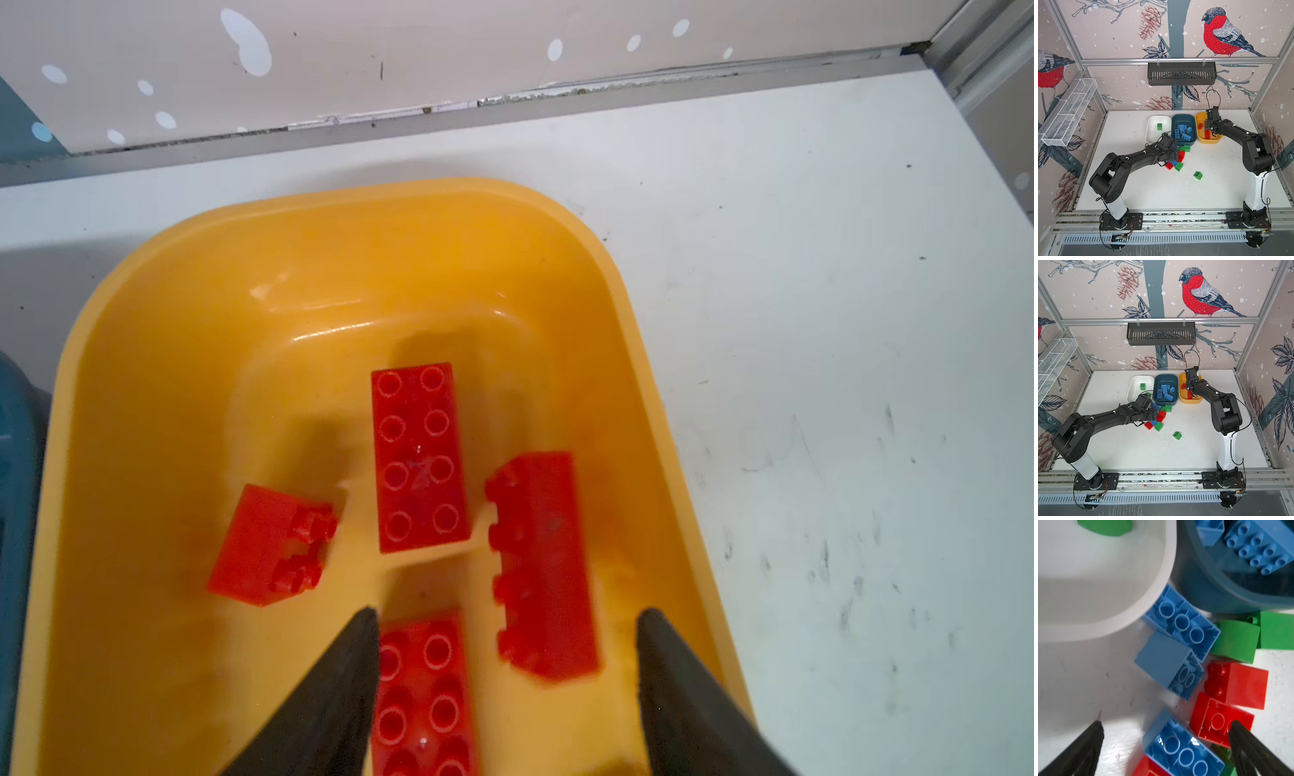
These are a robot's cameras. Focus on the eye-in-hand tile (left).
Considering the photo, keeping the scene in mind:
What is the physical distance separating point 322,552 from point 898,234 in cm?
32.2

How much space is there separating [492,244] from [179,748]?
0.584ft

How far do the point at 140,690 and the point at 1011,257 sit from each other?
1.369 ft

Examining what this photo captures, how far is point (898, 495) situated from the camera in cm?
19.7

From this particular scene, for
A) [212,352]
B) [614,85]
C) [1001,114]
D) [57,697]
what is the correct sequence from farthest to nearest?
[1001,114]
[614,85]
[212,352]
[57,697]

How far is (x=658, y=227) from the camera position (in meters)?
0.227

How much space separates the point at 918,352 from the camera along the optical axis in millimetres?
219

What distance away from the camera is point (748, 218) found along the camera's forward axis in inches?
9.20

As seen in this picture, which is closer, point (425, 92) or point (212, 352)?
point (212, 352)

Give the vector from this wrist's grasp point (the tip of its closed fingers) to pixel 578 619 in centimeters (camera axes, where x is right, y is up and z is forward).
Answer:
(2.2, -1.9, 4.3)

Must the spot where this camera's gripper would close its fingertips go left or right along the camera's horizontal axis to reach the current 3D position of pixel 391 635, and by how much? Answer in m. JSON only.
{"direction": "left", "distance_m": 0.039}

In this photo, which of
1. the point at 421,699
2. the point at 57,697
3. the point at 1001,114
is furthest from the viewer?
the point at 1001,114

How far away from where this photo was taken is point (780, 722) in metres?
0.167

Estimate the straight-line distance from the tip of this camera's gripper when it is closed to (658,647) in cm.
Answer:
3.2

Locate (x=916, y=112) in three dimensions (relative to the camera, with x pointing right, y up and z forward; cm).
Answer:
(24.4, 15.8, 26.8)

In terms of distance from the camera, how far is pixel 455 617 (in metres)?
0.152

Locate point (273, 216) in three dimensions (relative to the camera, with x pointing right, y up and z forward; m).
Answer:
(-0.078, 0.052, 0.137)

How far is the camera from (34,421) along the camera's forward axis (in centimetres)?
11.2

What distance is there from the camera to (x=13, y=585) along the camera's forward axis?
101 mm

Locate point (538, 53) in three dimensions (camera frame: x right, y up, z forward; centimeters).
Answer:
(1.2, 18.4, 25.2)

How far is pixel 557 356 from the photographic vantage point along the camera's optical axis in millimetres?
189

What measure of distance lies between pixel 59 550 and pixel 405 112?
9.87 inches

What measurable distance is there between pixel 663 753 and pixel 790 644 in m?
0.128

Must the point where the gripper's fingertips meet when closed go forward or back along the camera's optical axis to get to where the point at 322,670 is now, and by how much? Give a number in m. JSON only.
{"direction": "back", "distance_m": 0.021}

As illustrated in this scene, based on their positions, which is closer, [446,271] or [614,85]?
[446,271]

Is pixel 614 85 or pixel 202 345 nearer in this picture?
pixel 202 345

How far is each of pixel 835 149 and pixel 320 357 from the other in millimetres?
301
